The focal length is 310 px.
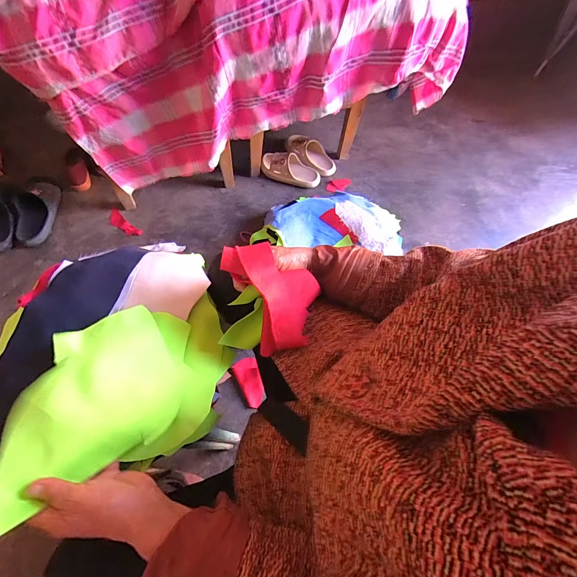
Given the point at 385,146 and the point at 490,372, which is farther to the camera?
the point at 385,146

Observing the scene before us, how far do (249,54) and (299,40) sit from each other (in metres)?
0.11

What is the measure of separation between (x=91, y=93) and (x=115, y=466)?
0.77m

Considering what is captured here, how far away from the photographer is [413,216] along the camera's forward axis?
111.3cm

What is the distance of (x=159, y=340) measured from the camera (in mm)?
397

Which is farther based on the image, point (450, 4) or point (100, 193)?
point (100, 193)

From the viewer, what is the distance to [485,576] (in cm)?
13.8

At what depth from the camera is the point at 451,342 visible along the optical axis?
0.26 metres

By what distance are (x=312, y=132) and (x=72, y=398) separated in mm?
1206

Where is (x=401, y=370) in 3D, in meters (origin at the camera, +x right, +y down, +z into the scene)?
(0.093, 0.068, 0.262)

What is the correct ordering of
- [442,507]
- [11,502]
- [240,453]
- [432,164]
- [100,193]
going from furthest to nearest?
[432,164], [100,193], [240,453], [11,502], [442,507]

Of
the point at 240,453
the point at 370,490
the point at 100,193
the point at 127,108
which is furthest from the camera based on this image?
the point at 100,193

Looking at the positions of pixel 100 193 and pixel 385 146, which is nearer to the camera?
pixel 100 193

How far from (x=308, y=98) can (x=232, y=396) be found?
77.7 cm

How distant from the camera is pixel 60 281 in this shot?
45.4 cm

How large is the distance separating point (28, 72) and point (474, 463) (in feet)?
3.11

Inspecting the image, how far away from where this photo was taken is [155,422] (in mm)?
357

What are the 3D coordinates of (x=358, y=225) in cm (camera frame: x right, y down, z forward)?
(20.5, -18.4, 92.9)

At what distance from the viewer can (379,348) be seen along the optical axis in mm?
286

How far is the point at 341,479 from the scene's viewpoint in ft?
0.73

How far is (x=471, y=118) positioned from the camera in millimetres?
1310

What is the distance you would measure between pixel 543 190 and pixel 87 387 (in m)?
1.53

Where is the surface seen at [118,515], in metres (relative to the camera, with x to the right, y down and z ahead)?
(-0.157, 0.208, 0.272)
